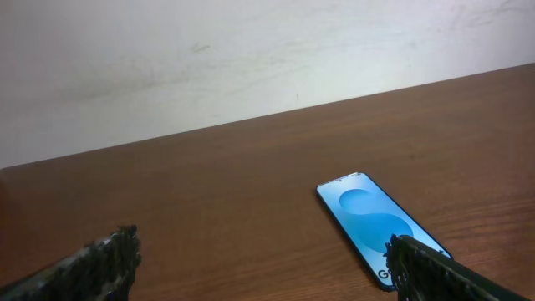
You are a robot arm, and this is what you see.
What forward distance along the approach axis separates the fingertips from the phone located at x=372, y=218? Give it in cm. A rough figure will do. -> Roughly 17 centimetres ahead of the tips.
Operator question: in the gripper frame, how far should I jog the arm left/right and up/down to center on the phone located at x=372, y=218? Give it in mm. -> Move 119 millimetres to the right and 132 millimetres down.
